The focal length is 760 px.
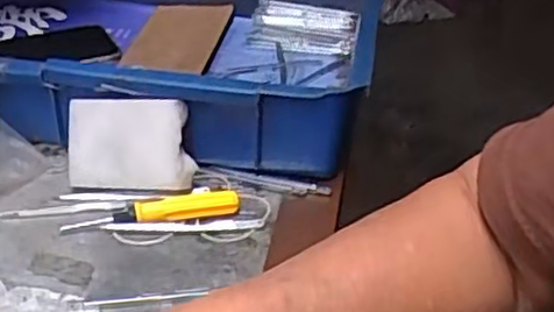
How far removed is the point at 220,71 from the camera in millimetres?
648

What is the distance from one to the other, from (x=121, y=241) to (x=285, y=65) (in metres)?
0.25

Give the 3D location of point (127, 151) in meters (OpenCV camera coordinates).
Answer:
(-0.101, -0.003, 0.503)

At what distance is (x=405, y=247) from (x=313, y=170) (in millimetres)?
205

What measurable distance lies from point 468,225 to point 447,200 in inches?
0.73

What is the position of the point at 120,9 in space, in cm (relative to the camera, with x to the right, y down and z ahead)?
(-16.0, -14.9, 76.3)

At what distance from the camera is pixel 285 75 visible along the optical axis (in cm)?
65.1

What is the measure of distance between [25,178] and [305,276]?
0.963 feet

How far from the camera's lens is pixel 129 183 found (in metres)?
0.50

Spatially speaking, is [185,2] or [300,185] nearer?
[300,185]

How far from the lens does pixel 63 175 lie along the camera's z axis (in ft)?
1.78

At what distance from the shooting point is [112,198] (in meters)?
0.50

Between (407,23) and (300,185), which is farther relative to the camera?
(407,23)

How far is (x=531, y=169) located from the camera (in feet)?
1.05

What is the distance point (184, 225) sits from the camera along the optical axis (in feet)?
1.60

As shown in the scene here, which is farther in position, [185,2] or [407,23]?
[407,23]

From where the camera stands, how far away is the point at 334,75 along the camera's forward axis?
0.66m

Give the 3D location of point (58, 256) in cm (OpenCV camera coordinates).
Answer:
(-13.7, 6.3, 46.4)

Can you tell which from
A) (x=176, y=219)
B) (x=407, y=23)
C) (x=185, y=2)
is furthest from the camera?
(x=407, y=23)

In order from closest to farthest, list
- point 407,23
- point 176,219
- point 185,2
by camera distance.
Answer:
point 176,219 → point 185,2 → point 407,23

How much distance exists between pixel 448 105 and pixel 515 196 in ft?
6.13

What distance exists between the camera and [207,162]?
0.54m
